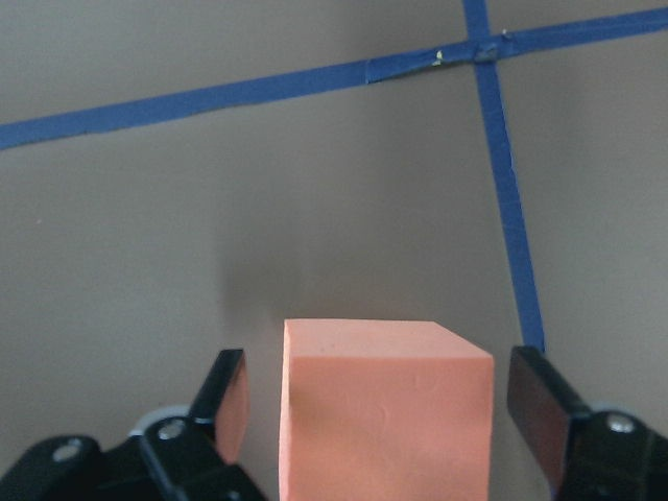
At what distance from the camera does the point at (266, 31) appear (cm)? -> about 19.1 centimetres
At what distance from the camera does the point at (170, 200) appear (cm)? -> about 19.0 centimetres
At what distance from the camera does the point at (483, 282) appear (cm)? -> about 20.7 centimetres
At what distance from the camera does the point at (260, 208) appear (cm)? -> about 19.4 centimetres
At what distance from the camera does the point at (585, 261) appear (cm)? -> about 21.2 centimetres
